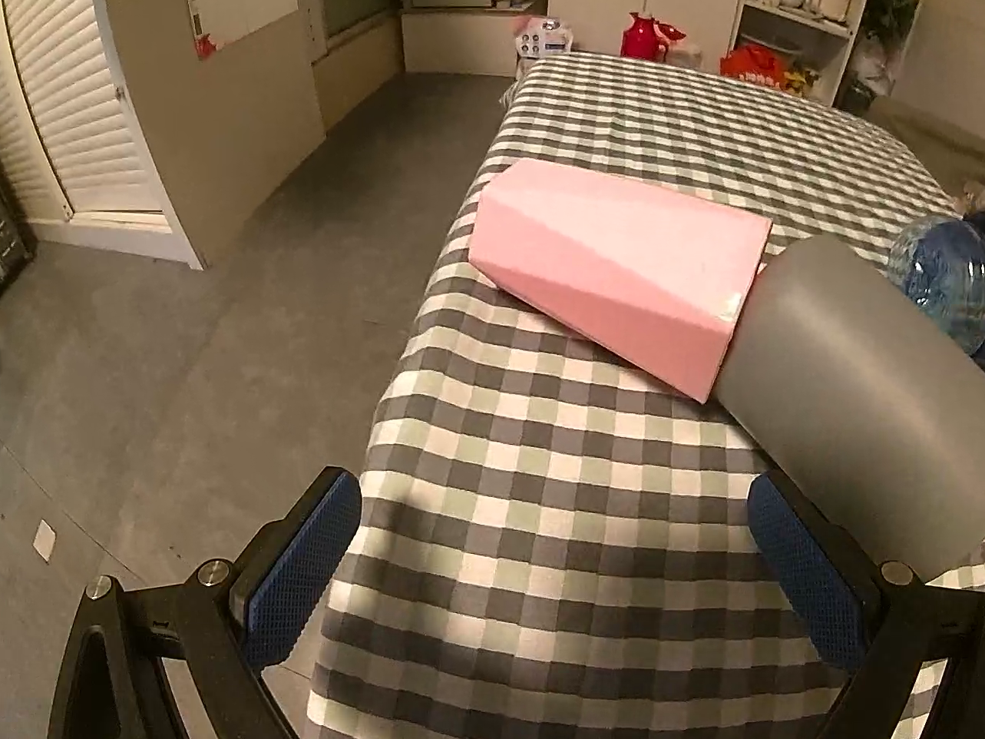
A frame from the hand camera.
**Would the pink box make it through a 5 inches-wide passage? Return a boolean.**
true

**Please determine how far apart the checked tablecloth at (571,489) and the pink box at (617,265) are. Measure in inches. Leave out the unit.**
3

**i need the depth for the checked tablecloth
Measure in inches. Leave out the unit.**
6

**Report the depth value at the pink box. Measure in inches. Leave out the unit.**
5

